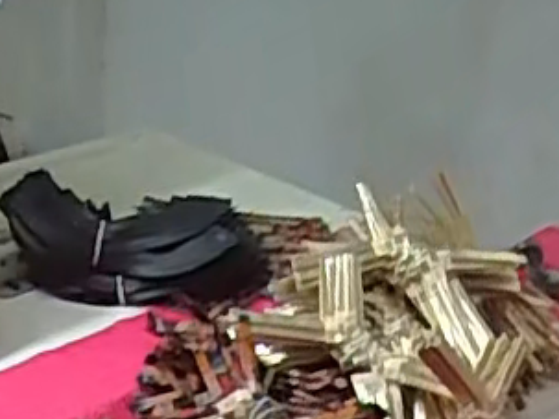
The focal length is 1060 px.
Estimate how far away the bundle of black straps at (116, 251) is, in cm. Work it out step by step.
Opposite edges: (8, 227), (267, 270)
Actual size ~ 26.6 cm
Apparent size = sqrt((267 - 8)**2 + (270 - 227)**2) = 263 px
Depth = focal length * actual size / apparent size = 1060 * 26.6 / 263 = 107.2 cm
